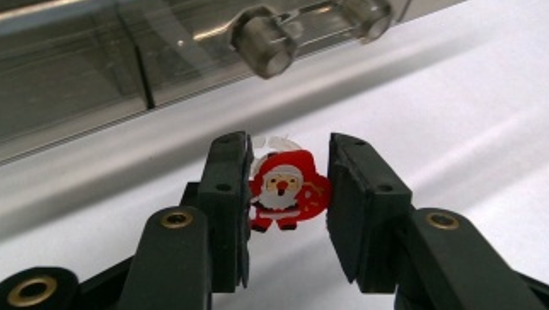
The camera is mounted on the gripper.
Along the viewing direction, how far away is the two-knobbed handle located at (x=311, y=28) (millimeters)? Return JSON.
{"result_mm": 77}
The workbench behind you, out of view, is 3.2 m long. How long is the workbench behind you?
The workbench behind you is 3.2 m long.
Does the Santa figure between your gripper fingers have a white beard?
Yes, it does.
how far apart the spot at pixel (x=128, y=80) and the spot at pixel (x=24, y=242)
(Unit: millimeters) Return JSON.
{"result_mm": 96}
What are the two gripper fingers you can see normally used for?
They are normally used for grasping and holding objects.
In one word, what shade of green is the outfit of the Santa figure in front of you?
Red
